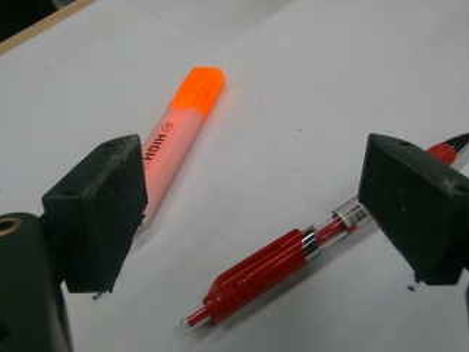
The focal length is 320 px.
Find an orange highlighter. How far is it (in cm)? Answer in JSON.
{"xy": [179, 132], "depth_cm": 18.0}
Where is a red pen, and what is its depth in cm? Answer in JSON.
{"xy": [279, 264], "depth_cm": 12.6}
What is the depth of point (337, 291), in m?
0.12
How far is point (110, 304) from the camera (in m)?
0.14
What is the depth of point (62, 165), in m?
0.20
